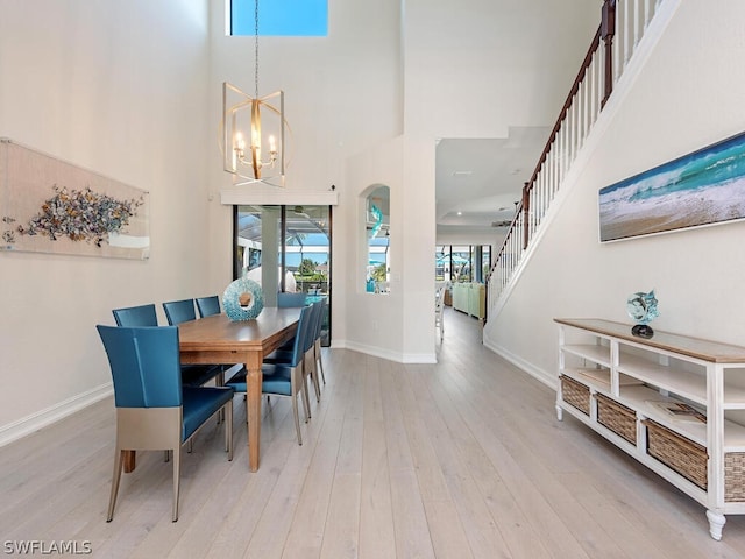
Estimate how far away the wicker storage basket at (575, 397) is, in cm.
256.6
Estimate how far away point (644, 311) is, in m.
2.145
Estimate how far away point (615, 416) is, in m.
2.129
